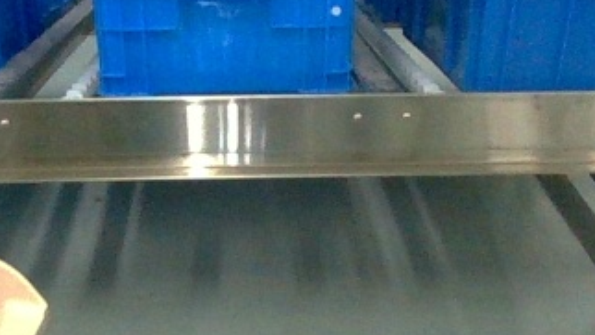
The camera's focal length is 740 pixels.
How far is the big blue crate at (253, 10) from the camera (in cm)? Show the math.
Real span ≈ 31.8 cm
Edge pixels: (97, 14), (354, 9)
Span in the image = sqrt((354 - 97)^2 + (14 - 9)^2) = 257 px
Depth = focal length * real span / span in the image = 740 * 31.8 / 257 = 91.6 cm
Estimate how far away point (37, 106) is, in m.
0.888
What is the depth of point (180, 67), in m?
0.951
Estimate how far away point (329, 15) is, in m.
0.915
